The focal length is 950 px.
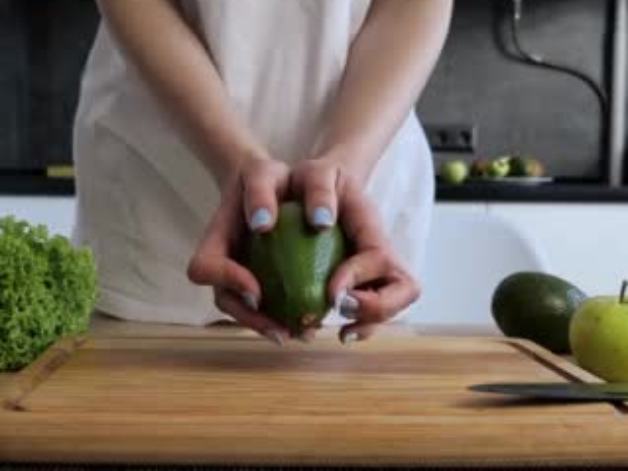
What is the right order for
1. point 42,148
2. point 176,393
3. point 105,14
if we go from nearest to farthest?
point 176,393
point 105,14
point 42,148

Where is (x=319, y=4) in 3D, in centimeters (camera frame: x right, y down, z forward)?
(1, -27, 112)

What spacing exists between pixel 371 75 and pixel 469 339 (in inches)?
12.1

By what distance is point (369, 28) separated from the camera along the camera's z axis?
109 centimetres

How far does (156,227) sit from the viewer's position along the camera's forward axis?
1.15 meters

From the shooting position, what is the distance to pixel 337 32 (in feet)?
3.67

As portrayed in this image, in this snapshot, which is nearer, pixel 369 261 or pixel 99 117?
pixel 369 261

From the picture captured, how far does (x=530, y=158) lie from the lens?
9.51 feet

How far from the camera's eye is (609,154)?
9.57 ft

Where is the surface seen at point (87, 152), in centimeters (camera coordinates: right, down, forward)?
(-29, -10, 119)

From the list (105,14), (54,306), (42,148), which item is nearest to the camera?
(54,306)

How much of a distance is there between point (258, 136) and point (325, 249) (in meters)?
0.48

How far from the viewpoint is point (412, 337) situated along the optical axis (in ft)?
2.64

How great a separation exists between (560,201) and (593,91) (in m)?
0.80

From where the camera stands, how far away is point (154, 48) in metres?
0.95

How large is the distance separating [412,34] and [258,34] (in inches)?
7.8

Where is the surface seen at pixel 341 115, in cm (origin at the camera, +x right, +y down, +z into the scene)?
(3, -12, 93)

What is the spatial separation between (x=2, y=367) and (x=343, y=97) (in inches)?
17.2

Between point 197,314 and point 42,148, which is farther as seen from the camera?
point 42,148

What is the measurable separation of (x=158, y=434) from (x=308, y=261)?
8.0 inches

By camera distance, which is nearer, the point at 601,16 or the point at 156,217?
the point at 156,217

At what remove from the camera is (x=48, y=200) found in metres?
2.14

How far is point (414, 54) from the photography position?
997 millimetres
